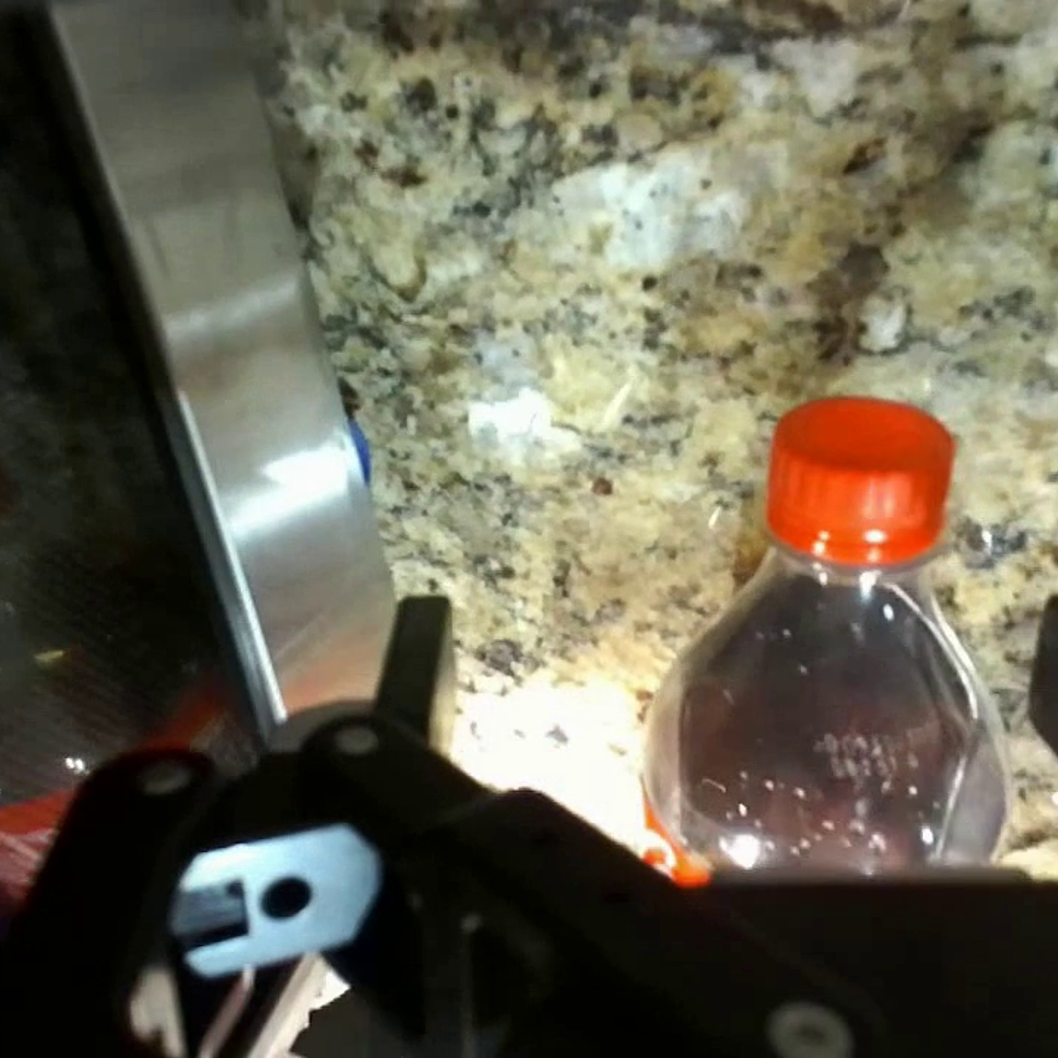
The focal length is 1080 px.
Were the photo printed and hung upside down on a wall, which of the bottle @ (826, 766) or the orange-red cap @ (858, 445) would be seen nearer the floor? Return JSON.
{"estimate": "the orange-red cap"}
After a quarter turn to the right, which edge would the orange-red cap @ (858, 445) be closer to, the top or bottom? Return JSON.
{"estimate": "bottom"}
